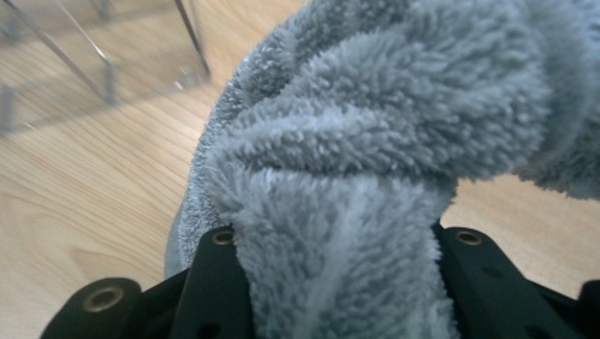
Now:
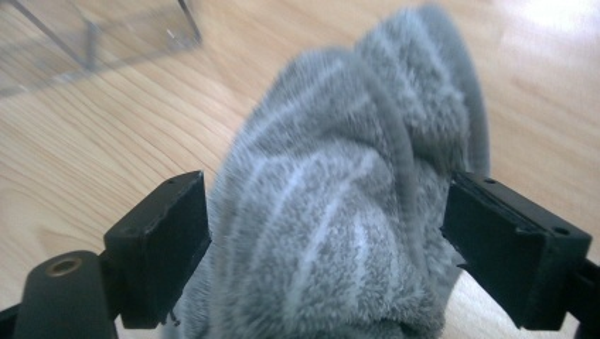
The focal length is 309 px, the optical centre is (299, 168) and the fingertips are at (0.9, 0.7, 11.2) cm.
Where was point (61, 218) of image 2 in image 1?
[92, 238]
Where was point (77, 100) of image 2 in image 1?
[98, 132]
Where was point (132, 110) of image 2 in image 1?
[150, 140]
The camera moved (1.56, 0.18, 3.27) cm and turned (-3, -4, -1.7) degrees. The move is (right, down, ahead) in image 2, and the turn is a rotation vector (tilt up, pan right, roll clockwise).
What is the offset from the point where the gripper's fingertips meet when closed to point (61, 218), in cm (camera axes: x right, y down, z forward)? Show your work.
Match in image 1: (92, 238)
Lens distortion: small
With the camera's turn undone = (92, 238) rotated by (3, 4, 1.7) degrees = (122, 213)
Shift in x = 122 - 61 = 61 px
Pixels from centre = 122 - 299 = -177 px
Depth = (focal length * move right - pixels from centre * move ahead) / shift = (309 * 1.56 - (-177) * 3.27) / 61 = (482.04 - (-578.79)) / 61 = 1060.83 / 61 = 17.4 cm
Right of the camera ~ -13.6 cm
Down from the camera ~ 2.8 cm
Offset = (right, down, depth) - fingertips = (-13.6, 2.8, 17.4) - (0.9, 0.7, 11.2) = (-14.5, 2.1, 6.2) cm
Is that point where the fingertips would close? no
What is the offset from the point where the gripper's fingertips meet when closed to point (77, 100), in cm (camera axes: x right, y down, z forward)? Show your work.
Match in image 1: (98, 132)
Lens distortion: small
With the camera's turn undone = (98, 132) rotated by (3, 4, 1.7) degrees = (127, 112)
Shift in x = 127 - 77 = 50 px
Pixels from centre = 127 - 299 = -172 px
Depth = (focal length * move right - pixels from centre * move ahead) / shift = (309 * 1.56 - (-172) * 3.27) / 50 = (482.04 - (-562.44)) / 50 = 1044.48 / 50 = 20.9 cm
Right of the camera ~ -15.3 cm
Down from the camera ~ -4.6 cm
Offset = (right, down, depth) - fingertips = (-15.3, -4.6, 20.9) - (0.9, 0.7, 11.2) = (-16.2, -5.3, 9.7) cm
Is that point where the fingertips would close? no
